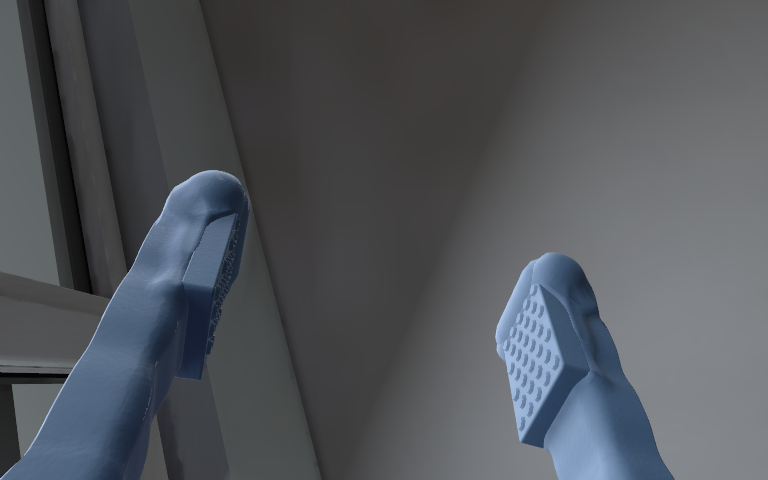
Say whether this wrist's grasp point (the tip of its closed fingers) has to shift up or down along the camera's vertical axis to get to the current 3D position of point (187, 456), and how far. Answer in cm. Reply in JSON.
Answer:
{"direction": "down", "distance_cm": 28.3}

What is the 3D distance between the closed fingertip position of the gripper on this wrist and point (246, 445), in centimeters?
78.1

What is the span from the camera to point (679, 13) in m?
1.39

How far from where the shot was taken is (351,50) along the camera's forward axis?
1449 millimetres

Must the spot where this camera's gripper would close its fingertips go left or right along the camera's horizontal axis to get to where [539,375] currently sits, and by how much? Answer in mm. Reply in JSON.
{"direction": "right", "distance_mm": 32}

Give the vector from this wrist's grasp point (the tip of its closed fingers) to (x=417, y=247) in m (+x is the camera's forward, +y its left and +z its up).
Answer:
(1.171, -0.079, -0.011)

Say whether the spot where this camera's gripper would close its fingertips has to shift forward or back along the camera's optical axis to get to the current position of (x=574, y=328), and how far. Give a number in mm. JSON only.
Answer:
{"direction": "back", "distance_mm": 21}

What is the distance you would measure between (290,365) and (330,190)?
423 mm

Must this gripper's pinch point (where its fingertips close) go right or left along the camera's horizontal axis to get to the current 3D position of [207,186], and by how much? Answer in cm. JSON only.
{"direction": "left", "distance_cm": 3.6}

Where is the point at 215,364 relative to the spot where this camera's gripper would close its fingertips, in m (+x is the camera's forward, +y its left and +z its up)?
(0.673, 0.243, -0.173)

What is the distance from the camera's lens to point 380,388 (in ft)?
4.05

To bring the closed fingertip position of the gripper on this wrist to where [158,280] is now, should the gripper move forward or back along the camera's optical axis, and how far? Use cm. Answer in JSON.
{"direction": "back", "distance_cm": 4.1}

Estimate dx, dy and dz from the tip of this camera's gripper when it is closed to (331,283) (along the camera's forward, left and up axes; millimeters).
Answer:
(1168, 121, -94)

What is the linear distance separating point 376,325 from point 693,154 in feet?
2.75

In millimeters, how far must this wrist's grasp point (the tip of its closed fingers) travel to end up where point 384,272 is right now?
1165

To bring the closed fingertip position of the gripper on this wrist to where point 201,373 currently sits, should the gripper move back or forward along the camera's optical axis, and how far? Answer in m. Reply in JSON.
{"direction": "back", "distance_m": 0.032}

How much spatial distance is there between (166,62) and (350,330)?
2.197 feet

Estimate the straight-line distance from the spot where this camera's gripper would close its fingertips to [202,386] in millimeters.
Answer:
710

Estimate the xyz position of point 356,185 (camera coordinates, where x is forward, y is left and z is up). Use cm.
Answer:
(135.7, 6.7, 13.2)

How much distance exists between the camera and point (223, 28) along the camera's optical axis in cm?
149.8
